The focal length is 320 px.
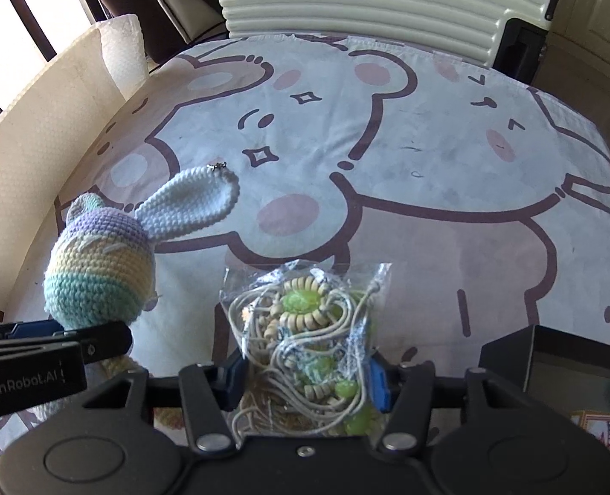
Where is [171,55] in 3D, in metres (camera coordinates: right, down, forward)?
(-0.241, -0.355, 0.464)

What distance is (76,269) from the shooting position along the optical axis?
13.8 centimetres

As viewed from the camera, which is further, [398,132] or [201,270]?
[398,132]

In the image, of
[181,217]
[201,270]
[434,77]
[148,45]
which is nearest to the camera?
[181,217]

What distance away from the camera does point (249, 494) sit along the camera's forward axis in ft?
0.13

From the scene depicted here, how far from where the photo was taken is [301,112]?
0.32 m

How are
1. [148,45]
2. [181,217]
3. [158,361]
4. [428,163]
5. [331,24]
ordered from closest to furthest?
1. [181,217]
2. [158,361]
3. [428,163]
4. [331,24]
5. [148,45]

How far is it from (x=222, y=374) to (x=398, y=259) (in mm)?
167

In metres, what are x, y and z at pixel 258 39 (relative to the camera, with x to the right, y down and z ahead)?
(-0.072, -0.323, 0.412)

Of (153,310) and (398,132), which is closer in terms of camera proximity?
(153,310)

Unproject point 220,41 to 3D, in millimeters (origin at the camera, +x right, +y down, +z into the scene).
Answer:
(-139, -347, 436)

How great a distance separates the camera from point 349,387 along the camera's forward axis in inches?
4.43

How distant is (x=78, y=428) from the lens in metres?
0.05

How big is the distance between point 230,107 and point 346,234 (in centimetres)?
21.9

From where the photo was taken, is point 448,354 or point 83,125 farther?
point 83,125

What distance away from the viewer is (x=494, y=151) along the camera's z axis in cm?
27.4

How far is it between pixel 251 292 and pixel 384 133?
0.745 feet

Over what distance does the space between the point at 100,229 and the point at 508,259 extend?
0.950 ft

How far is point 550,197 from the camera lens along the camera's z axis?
0.24 metres

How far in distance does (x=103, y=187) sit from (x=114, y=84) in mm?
210

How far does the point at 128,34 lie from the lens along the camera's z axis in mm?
334

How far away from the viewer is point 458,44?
333 millimetres

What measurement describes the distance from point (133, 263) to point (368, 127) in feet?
0.81
